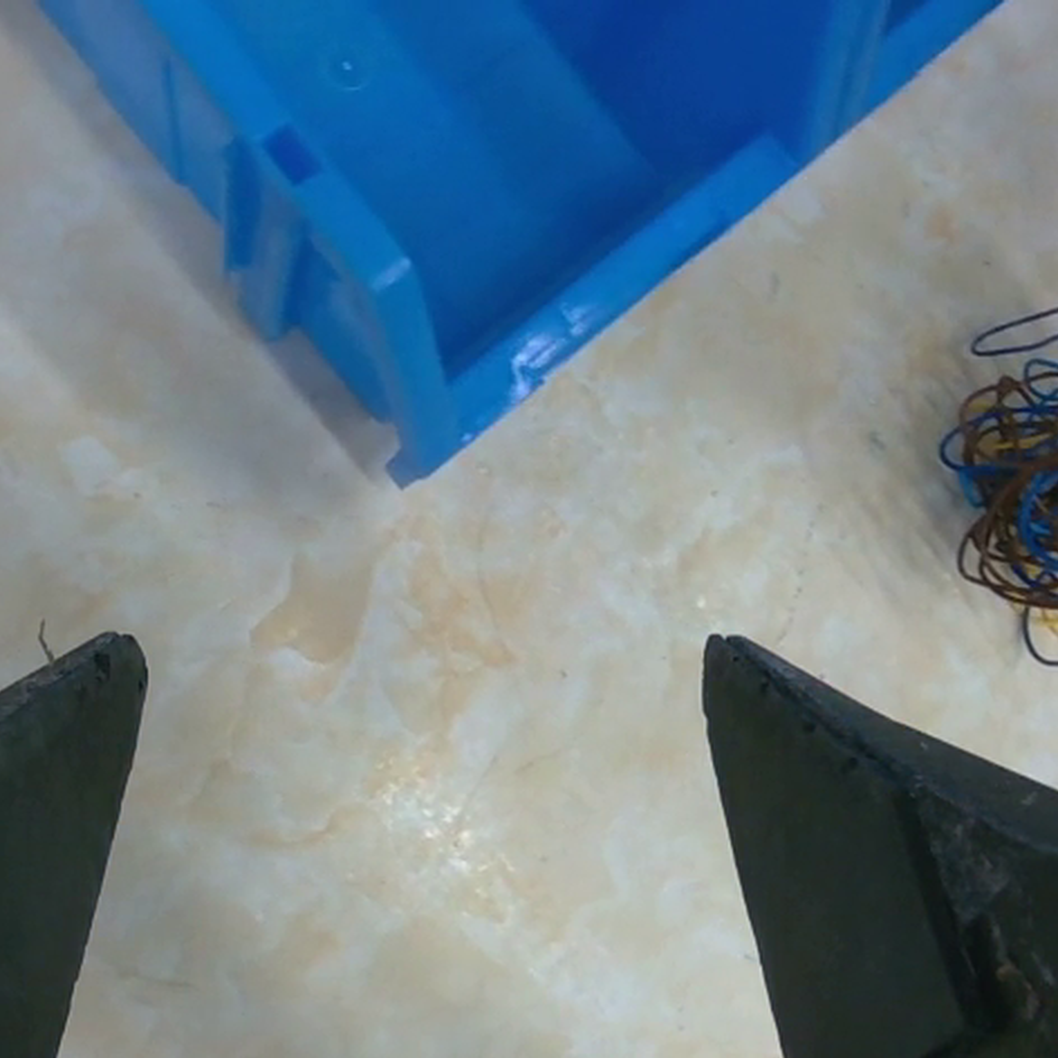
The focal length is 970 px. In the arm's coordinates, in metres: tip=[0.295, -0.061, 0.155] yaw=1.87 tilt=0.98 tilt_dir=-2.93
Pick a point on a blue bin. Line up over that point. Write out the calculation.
Blue bin: at (465, 162)
Going straight down, the gripper lands at: (357, 650)
Offset right in the picture ~ 0.032 m
Offset up in the picture ~ 0.153 m
Picture right, in the arm's axes = (cos(yaw), sin(yaw)) = (cos(1.87), sin(1.87)) = (-0.295, 0.956)
Picture up, in the arm's axes = (-sin(yaw), cos(yaw)) = (-0.956, -0.295)
Move = offset right * picture right + offset up * picture up = 0.032 * (-0.295, 0.956) + 0.153 * (-0.956, -0.295) = (-0.156, -0.015) m
New position = tip + move = (0.295, -0.061) + (-0.156, -0.015) = (0.139, -0.076) m
Distance to move = sqrt((-0.156)**2 + (-0.015)**2) = 0.157 m
Lined up before the move (within 0.02 m)? 0.157 >= 0.02, so no
